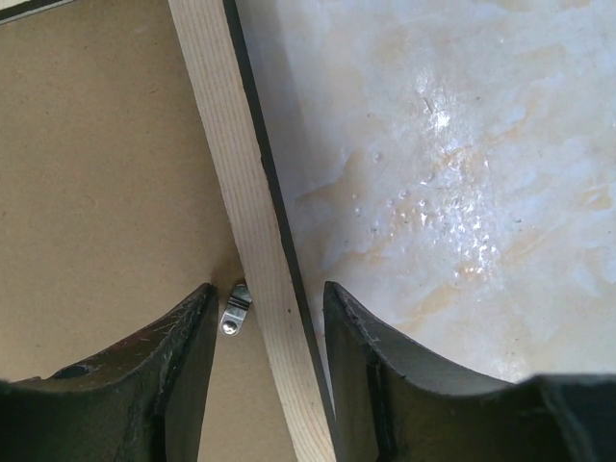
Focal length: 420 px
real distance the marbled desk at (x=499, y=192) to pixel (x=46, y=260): 164 mm
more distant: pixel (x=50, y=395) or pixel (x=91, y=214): Pixel (x=91, y=214)
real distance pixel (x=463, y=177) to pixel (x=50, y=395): 134 mm
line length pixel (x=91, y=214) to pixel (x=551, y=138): 157 mm
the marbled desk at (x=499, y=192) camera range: 144 mm
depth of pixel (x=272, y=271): 136 mm
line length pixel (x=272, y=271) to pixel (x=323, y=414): 61 mm
